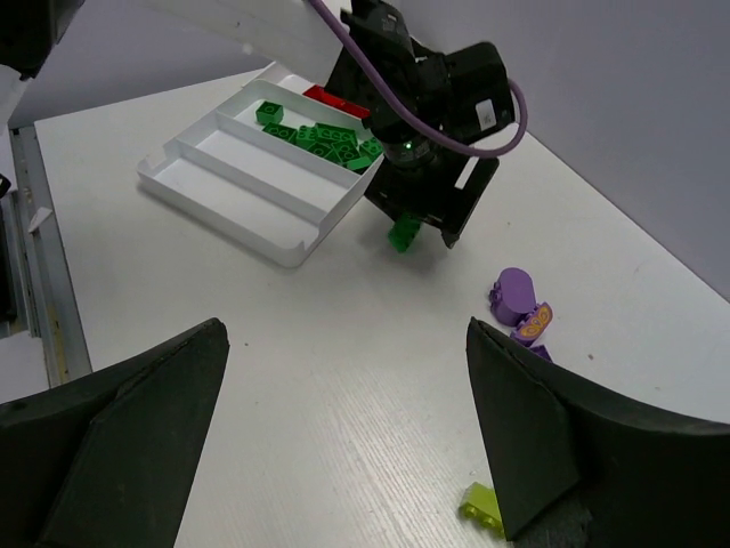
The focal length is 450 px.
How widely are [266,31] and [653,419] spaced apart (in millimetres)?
330

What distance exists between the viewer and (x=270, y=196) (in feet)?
1.976

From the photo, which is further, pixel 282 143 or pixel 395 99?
pixel 282 143

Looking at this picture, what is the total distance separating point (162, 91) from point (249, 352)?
1.844 feet

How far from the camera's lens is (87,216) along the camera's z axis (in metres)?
0.578

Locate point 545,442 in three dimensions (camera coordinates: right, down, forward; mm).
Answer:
(35, 32, 87)

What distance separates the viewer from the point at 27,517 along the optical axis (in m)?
0.065

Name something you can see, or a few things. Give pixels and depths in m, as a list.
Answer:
- tray [245,183]: 0.614 m

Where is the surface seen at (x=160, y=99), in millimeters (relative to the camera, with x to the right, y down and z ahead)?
(-340, -299, 734)

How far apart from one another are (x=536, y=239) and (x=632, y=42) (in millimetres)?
264

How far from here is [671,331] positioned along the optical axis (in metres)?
0.525

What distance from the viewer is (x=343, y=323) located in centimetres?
50.6

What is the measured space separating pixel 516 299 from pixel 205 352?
0.429 m

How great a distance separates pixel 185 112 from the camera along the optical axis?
717mm

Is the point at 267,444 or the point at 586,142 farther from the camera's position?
the point at 586,142

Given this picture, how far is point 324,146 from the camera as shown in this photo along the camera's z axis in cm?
64.6

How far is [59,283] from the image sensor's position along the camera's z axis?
1.701 feet

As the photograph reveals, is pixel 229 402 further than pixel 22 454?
Yes
